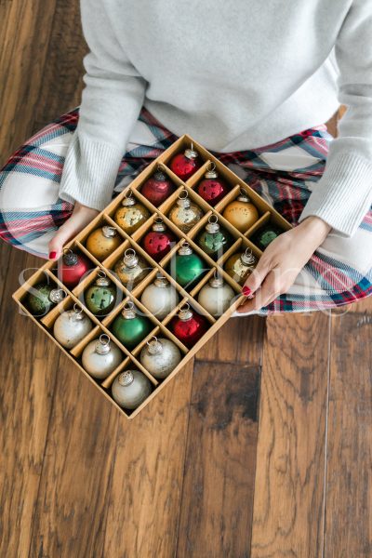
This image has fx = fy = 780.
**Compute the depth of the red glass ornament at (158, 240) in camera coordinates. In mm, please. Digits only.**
1028

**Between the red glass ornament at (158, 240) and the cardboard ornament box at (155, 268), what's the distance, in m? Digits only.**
0.04

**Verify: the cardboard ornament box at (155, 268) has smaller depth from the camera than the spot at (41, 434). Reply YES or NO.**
YES

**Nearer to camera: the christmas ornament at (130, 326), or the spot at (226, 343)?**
christmas ornament at (130, 326)

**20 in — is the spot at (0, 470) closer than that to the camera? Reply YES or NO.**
NO

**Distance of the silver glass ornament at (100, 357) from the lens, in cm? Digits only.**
101

